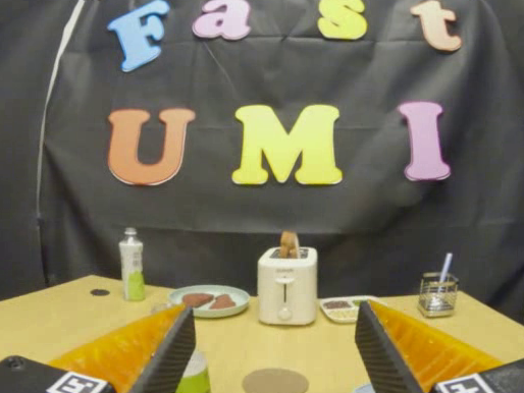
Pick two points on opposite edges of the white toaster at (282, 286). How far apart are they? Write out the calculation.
True size ≈ 11.9 cm
Edge pixels: (258, 286), (316, 286)
Apparent size = 316 - 258 = 58 px
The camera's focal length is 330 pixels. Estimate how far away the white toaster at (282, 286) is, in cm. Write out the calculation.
Depth = focal length * true size / apparent size = 330 * 11.9 / 58 = 67.7 cm
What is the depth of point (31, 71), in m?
0.848
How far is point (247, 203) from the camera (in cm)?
98.9
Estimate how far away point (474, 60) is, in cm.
94.8
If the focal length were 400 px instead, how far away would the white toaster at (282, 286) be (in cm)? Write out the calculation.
Depth = focal length * true size / apparent size = 400 * 11.9 / 58 = 82.1 cm
